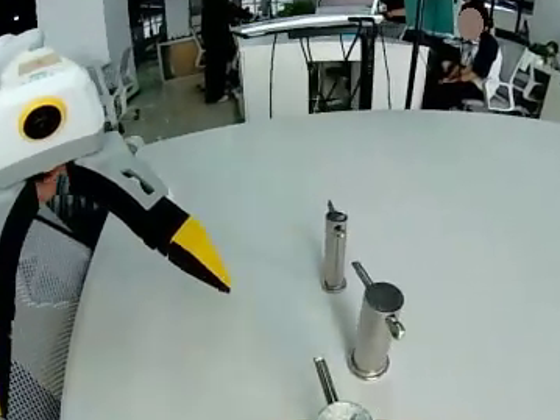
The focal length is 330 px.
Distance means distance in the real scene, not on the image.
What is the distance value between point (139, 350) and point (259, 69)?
6.473ft

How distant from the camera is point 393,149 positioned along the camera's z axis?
0.437 metres

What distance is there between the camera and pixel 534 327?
0.182 m

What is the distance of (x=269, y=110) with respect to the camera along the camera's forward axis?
2066mm

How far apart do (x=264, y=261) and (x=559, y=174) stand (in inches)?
19.06

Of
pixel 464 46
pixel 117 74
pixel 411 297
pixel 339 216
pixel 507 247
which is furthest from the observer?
pixel 117 74

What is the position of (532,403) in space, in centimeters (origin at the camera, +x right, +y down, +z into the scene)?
(15.8, 11.5, 13.5)

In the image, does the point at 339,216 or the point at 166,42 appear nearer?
the point at 339,216

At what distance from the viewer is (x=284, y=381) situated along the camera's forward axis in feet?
0.582

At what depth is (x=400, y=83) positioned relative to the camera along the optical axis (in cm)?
184.7

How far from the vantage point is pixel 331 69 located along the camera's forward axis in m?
2.383

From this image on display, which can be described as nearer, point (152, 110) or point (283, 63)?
point (283, 63)

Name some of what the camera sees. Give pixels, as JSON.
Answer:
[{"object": "seated person", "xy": [471, 46]}]

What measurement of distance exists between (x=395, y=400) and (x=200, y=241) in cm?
14.8

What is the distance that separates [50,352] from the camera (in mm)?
214

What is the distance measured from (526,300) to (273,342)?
20.3 centimetres

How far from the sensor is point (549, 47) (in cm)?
272.8

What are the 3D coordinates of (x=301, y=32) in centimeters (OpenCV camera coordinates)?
(3.2, -38.5, 63.5)
